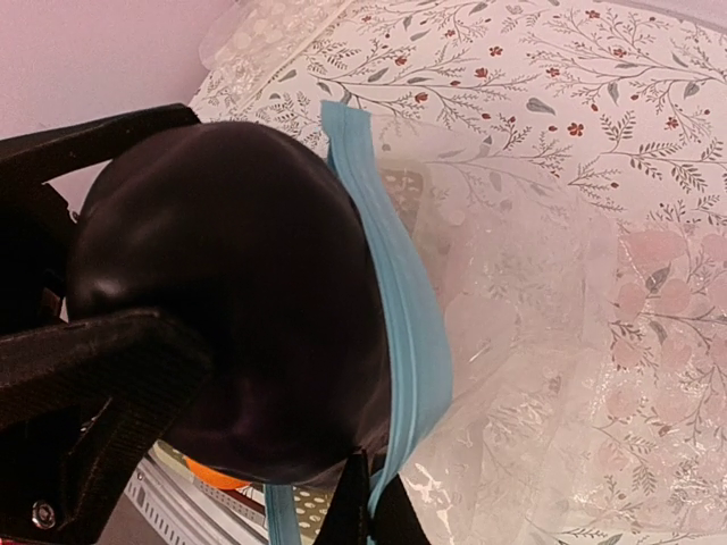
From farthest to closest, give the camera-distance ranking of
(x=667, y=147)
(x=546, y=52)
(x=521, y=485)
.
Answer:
(x=546, y=52) > (x=667, y=147) > (x=521, y=485)

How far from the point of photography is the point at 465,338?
0.31 metres

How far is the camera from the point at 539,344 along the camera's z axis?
0.930ft

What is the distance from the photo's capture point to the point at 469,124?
36.6cm

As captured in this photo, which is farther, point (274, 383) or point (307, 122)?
point (307, 122)

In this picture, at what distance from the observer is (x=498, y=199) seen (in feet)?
1.09

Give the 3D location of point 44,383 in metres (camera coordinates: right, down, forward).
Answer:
(-0.042, 0.015, 0.037)

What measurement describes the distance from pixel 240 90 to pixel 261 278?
0.57 m

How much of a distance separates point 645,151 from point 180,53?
74.2 cm

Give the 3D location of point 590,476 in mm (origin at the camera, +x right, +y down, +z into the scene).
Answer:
(173, 159, 235)

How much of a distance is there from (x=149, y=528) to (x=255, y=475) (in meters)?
0.49

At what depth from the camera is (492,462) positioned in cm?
26.9

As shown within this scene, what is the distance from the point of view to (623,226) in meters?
0.28

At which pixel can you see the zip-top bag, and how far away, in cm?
(534,341), 28.6 cm

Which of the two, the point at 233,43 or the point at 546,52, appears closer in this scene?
the point at 546,52

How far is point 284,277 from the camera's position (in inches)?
2.55

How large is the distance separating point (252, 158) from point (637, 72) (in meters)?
0.44

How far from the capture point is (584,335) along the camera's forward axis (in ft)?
0.89
